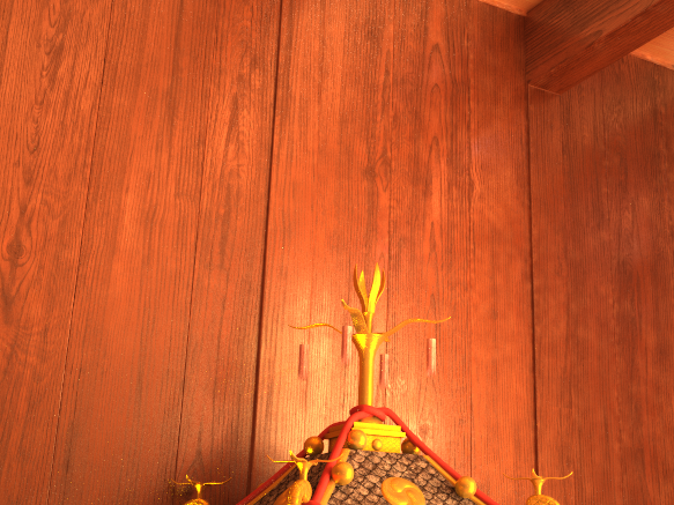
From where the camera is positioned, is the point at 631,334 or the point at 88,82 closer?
the point at 88,82

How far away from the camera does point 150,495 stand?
222 cm

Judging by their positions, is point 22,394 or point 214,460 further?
point 214,460

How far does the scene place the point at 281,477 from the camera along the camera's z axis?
216 cm

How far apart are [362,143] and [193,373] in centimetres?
77

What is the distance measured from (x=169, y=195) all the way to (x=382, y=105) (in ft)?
2.21

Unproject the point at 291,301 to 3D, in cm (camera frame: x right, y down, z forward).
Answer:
(-11, 12, 248)

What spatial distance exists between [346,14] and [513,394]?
1130 millimetres

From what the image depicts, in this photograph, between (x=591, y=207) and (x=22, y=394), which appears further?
(x=591, y=207)

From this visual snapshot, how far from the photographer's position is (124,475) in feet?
7.25

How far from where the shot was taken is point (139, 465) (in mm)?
2229

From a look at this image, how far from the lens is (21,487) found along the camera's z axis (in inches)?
83.2

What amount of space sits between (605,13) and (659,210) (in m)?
0.73

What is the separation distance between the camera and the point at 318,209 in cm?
259

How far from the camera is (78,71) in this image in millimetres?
2396

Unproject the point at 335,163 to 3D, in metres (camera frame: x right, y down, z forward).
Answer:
(0.00, -0.23, 2.65)

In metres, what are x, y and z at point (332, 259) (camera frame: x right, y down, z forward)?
(-0.01, 0.02, 2.57)

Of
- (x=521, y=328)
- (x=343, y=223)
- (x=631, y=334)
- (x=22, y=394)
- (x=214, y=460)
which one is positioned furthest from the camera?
(x=631, y=334)

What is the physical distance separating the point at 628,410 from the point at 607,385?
100 mm

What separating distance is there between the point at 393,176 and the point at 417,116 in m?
0.21

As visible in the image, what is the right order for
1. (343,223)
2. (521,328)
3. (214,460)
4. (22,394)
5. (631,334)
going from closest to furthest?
(22,394) → (214,460) → (343,223) → (521,328) → (631,334)

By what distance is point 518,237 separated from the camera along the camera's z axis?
2.87m

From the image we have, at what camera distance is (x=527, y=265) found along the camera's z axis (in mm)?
2861
